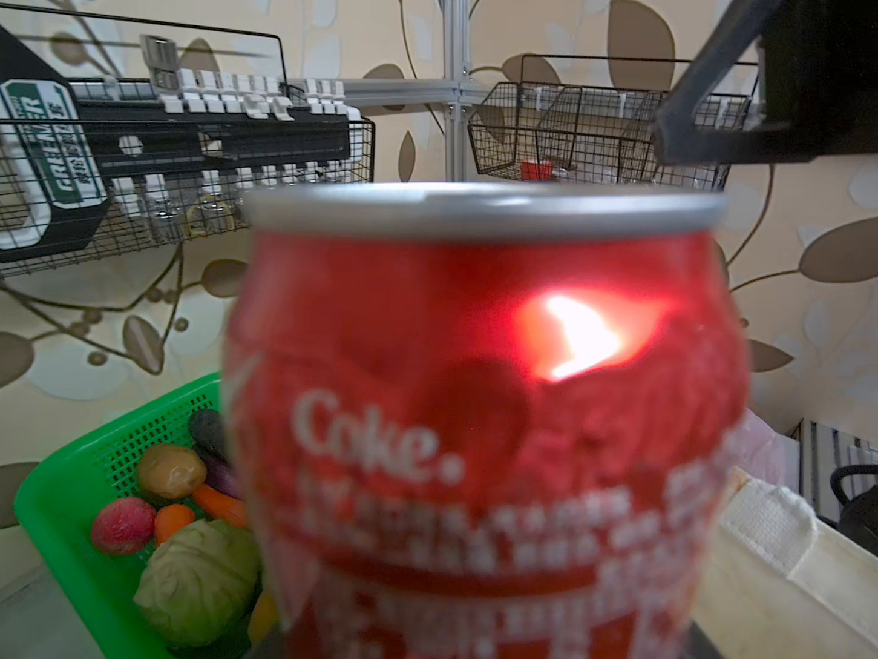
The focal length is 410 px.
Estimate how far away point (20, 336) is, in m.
0.395
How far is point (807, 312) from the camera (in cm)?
62.4
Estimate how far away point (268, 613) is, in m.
0.353
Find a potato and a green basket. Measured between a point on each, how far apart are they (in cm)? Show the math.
Potato: pixel (169, 470), depth ~ 46.4 cm
Green basket: pixel (85, 475), depth ~ 45.2 cm
Difference in the image plane ~ 8.7 cm
Depth difference = 46.4 - 45.2 = 1.2 cm
Straight-line distance = sqrt(difference in the image plane**2 + depth difference**2) = sqrt(8.7**2 + 1.2**2) = 8.8 cm
